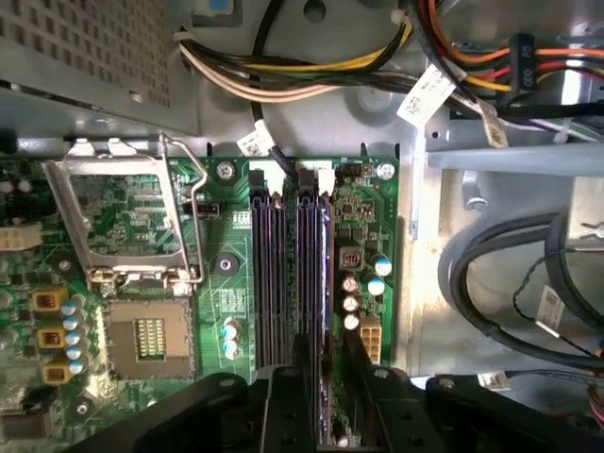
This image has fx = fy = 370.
> What's the camera depth reading for the green motherboard seen at <221, 273> in centimetres?
17 cm
> For this image, determine the depth of the ram seen at <325, 283>. Use centimetres.
16 cm
> The open processor socket seen at <146, 334> is less than 26 cm from camera, true? Answer yes or no.
yes
